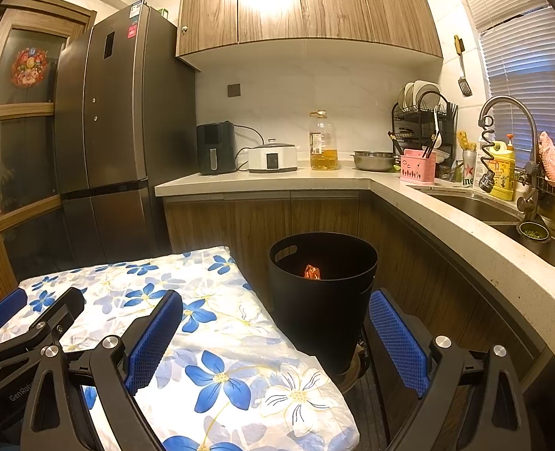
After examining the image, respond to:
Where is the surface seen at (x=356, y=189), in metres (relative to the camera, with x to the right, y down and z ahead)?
(0.328, -0.151, 0.940)

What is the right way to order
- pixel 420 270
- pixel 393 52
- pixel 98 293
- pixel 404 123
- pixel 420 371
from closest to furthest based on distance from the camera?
1. pixel 420 371
2. pixel 98 293
3. pixel 420 270
4. pixel 393 52
5. pixel 404 123

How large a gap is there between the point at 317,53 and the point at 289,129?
533mm

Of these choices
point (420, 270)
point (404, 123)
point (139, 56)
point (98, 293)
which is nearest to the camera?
point (98, 293)

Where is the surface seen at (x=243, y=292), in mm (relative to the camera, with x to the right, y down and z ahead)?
(-71, 142, 480)

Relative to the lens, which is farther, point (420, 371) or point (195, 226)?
point (195, 226)

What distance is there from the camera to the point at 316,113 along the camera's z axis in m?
1.165

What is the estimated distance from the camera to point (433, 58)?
2.907ft

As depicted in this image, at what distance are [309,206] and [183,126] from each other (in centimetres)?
90.4

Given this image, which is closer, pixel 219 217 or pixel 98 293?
pixel 98 293

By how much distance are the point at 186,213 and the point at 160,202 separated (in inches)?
6.47

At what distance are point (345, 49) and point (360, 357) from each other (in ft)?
4.810

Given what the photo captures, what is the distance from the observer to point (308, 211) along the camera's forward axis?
1000mm

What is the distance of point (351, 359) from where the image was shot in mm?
499

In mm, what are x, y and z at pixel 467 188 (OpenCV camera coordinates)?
(833, -165, 779)

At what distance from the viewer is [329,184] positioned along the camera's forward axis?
94.0cm

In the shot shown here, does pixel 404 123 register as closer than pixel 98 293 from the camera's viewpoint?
No

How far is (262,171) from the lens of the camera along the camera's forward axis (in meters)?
1.208

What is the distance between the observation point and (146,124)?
89.2cm

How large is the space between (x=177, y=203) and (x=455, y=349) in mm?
1125

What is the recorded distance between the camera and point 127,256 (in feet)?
3.310

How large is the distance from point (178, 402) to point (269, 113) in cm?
149.6

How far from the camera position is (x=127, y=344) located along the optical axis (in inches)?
2.69
